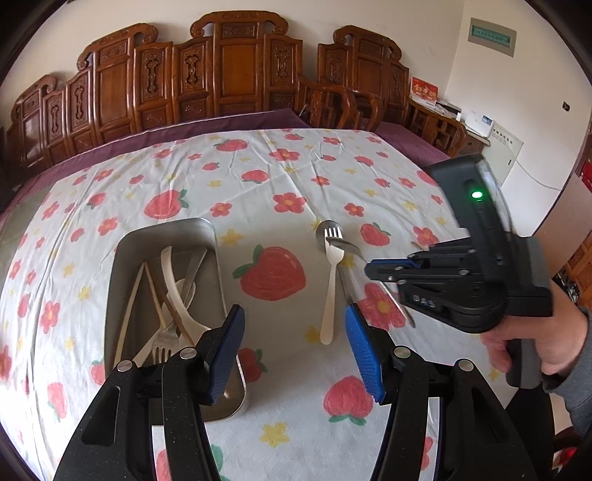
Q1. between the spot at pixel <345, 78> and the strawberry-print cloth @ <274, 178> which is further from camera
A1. The spot at pixel <345, 78> is the more distant one.

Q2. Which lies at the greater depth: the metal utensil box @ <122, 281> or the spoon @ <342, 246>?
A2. The spoon, by depth.

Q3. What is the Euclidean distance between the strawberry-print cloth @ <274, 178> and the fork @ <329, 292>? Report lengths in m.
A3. approx 0.250 m

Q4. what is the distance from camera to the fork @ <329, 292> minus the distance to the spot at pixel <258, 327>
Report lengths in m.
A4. By about 0.036 m.

